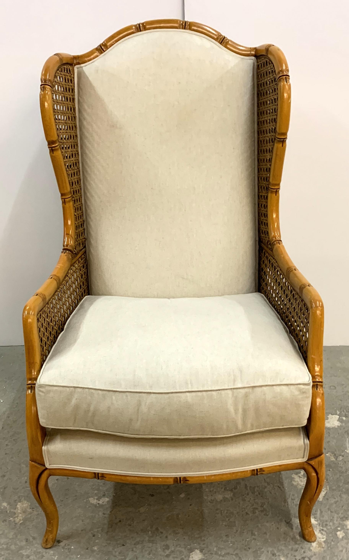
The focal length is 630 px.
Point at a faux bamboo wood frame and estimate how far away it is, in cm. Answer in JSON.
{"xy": [74, 262], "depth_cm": 156.7}
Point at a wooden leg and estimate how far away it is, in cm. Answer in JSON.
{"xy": [310, 495], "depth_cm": 133.6}
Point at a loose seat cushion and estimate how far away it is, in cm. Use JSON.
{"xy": [174, 369], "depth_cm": 124.8}
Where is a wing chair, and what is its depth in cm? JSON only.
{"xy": [172, 274], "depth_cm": 161.6}
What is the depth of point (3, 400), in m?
1.87
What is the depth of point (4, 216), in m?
2.03
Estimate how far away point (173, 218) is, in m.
1.61
